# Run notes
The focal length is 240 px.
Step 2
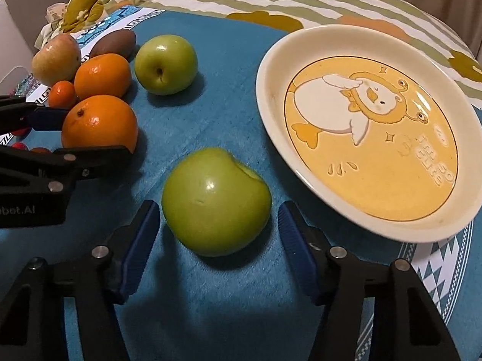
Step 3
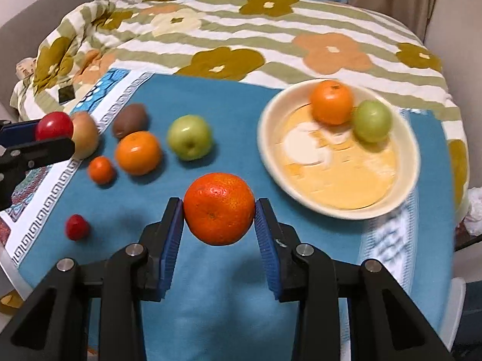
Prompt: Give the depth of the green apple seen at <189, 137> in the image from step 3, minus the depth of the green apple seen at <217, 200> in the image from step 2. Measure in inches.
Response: 6.5 inches

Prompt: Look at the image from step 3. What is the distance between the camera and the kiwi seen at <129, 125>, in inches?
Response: 12.2 inches

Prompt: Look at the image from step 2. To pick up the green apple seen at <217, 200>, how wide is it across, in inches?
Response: 2.0 inches

